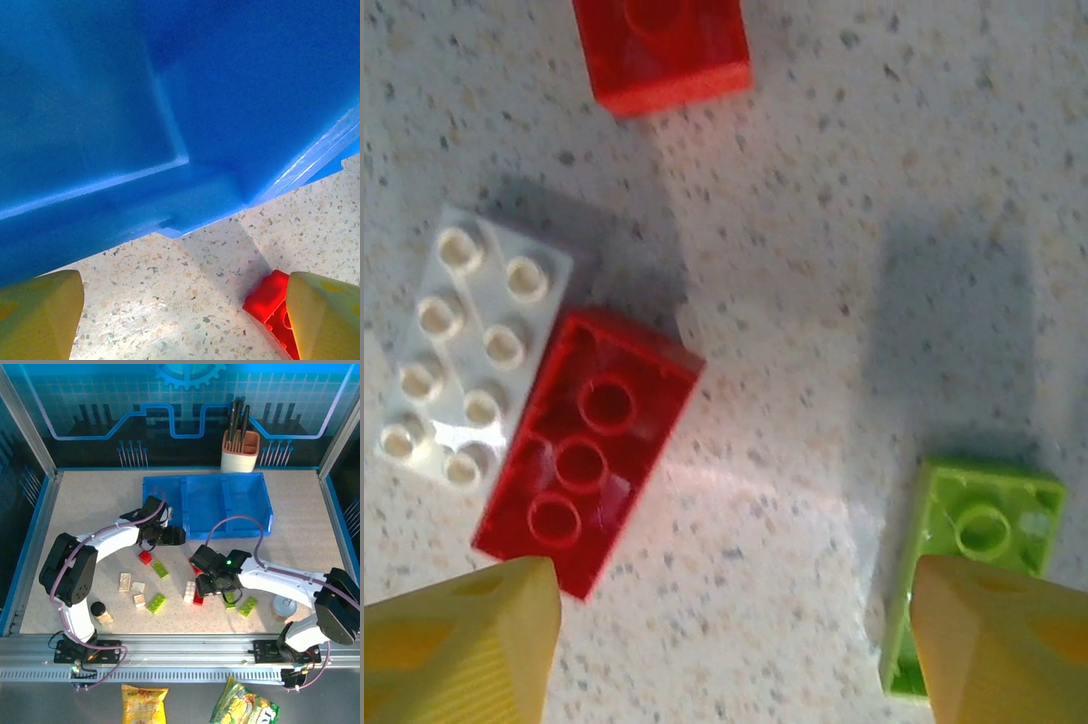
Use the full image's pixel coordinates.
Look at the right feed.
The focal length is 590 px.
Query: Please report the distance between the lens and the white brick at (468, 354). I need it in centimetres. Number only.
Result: 13.4
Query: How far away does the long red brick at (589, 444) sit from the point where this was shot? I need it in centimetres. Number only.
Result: 13.4
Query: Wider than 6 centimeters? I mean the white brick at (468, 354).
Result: nope
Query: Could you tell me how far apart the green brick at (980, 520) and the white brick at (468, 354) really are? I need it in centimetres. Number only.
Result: 12.8
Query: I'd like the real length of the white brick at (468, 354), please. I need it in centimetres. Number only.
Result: 6.3
